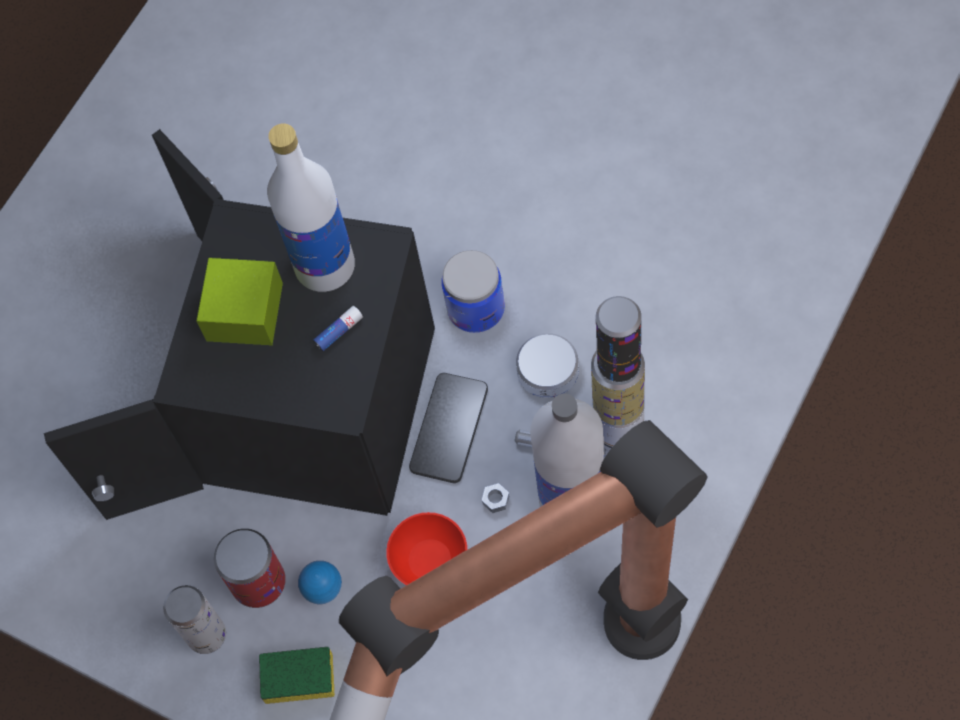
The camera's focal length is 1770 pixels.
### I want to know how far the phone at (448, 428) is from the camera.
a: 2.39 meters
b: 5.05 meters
a

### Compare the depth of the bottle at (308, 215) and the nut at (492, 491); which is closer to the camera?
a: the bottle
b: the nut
a

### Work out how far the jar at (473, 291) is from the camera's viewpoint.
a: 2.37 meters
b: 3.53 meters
a

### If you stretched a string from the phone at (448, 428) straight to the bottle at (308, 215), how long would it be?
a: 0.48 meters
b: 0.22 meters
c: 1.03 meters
a

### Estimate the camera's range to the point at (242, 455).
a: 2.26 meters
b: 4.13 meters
a

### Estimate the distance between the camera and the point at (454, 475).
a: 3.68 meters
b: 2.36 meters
b

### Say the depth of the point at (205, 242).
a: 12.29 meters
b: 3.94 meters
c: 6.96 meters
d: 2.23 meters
d

